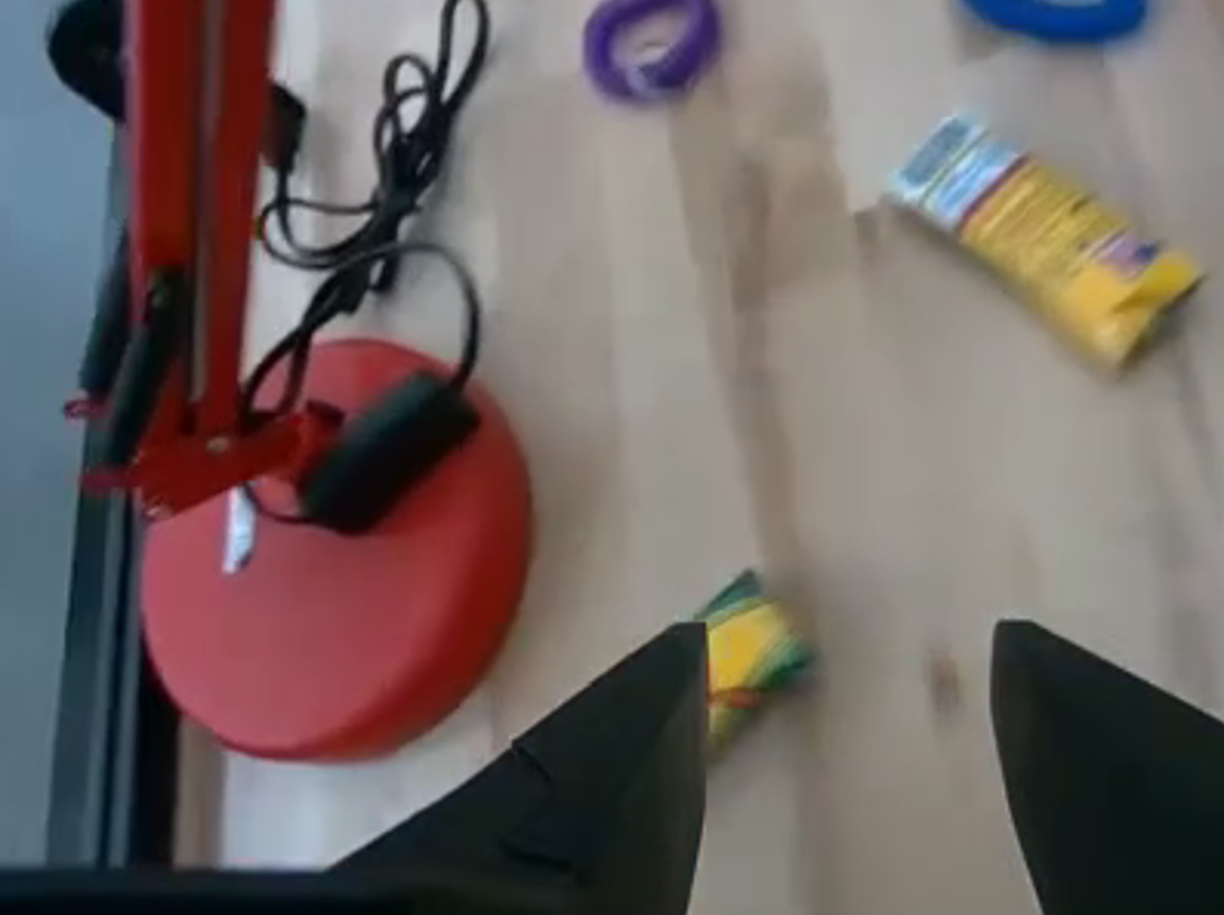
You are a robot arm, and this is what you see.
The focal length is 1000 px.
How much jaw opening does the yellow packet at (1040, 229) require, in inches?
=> The breadth of the yellow packet at (1040, 229) is about 1.3 inches.
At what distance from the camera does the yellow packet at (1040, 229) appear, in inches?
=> The yellow packet at (1040, 229) sits 11.1 inches from the camera.
